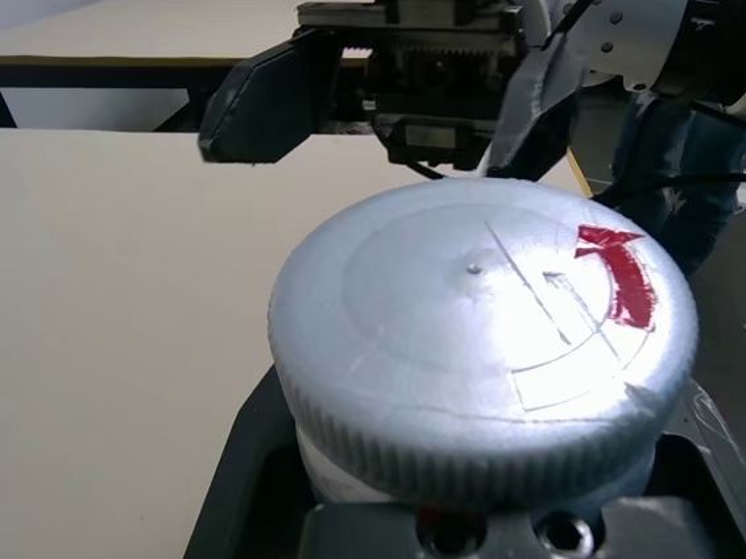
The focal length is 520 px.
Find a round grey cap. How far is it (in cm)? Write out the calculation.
Pixel: (484, 338)
Edges: (270, 342), (696, 342)
Size in pixels = 696 - 270 = 426 px
Actual size ≈ 5.8 cm
Distance from the camera = focal length · actual size / size in pixels = 520 · 5.8 / 426 = 7.1 cm
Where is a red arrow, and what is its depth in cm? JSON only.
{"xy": [634, 301], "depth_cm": 7.3}
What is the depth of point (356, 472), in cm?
6.6
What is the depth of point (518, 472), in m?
0.060
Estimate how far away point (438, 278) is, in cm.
7.8
